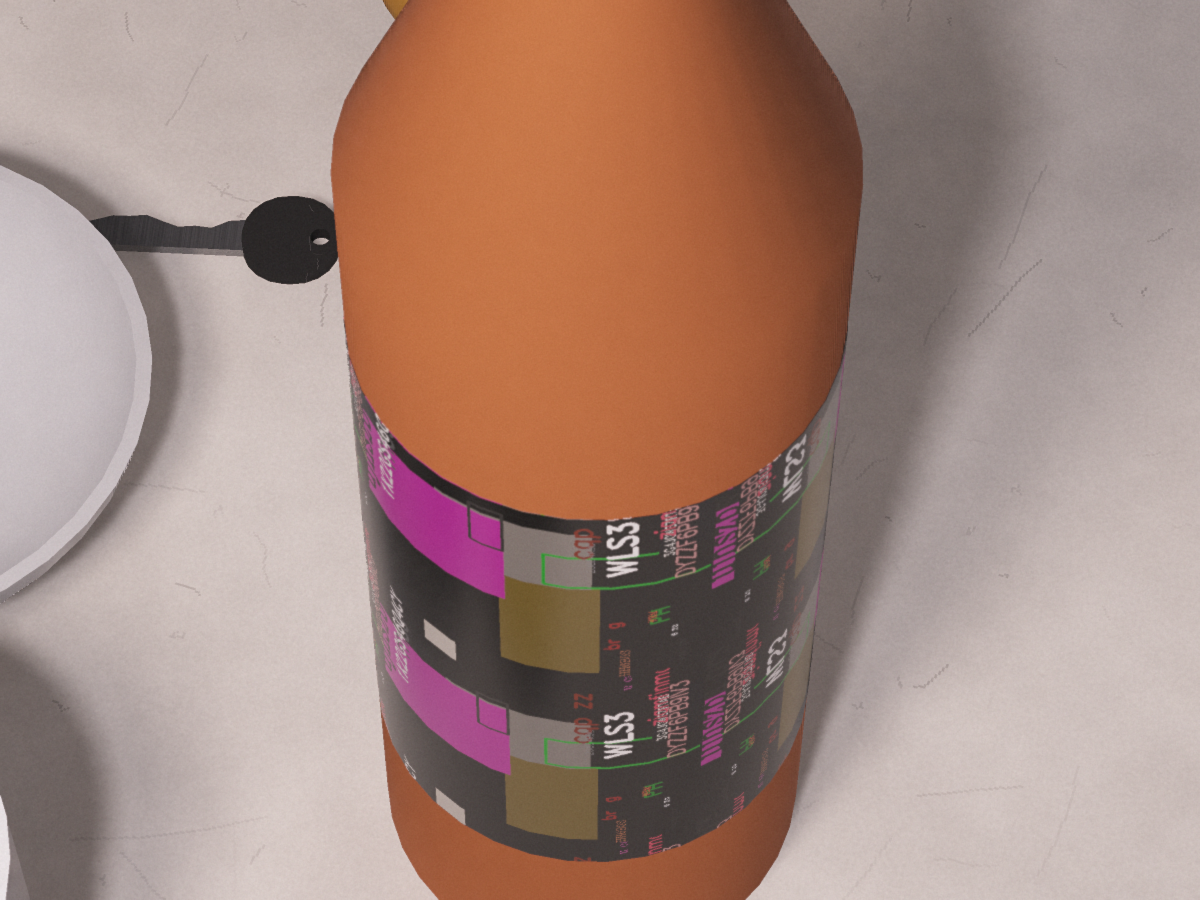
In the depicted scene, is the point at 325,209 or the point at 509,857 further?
the point at 325,209

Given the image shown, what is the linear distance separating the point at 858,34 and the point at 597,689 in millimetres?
244

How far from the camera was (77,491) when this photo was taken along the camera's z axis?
687 millimetres

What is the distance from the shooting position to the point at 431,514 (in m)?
0.539

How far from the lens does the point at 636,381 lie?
0.494 metres

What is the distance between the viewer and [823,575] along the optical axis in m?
0.693

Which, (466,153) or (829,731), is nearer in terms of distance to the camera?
(466,153)

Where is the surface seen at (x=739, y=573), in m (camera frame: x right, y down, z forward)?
(0.021, 0.019, 0.549)

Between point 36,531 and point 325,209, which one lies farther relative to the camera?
point 325,209

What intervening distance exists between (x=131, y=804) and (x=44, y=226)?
118 millimetres

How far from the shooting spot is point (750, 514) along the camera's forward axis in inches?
21.12

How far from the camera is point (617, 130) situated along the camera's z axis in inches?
18.56

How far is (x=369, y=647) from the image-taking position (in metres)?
0.684

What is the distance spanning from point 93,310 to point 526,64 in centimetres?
24.9

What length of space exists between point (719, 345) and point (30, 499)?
23.9 centimetres

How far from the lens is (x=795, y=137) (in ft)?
1.610

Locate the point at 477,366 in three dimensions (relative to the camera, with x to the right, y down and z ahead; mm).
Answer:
(-17, -12, 497)

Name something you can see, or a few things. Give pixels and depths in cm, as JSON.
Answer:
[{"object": "key", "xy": [254, 238], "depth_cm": 73.3}]
